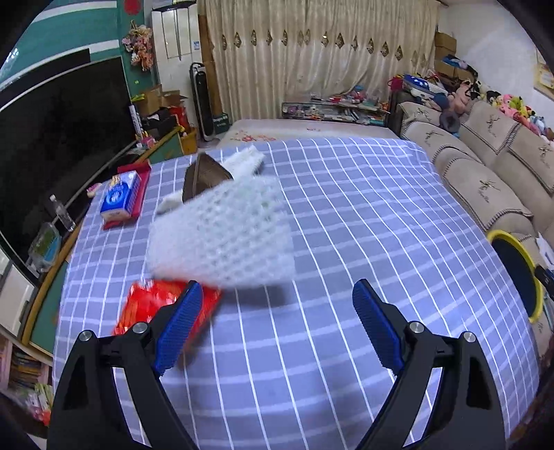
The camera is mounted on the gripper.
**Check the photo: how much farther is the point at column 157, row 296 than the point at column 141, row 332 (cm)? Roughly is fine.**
10 cm

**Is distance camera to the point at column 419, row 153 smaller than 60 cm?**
yes

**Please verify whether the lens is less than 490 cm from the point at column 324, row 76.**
yes

